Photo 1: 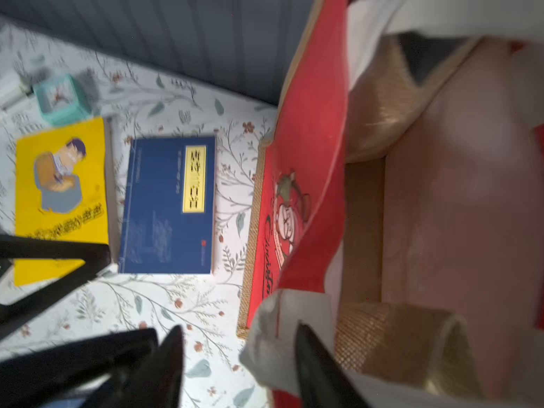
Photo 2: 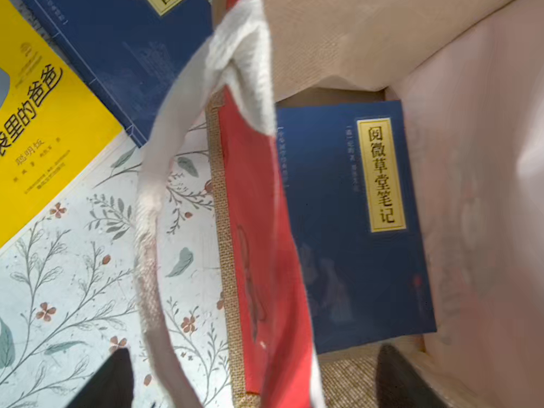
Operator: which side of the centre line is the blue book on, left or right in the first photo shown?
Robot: Left.
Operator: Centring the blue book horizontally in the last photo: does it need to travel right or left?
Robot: Right.
